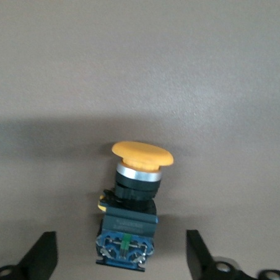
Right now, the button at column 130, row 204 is 3.1 cm from the gripper tips.
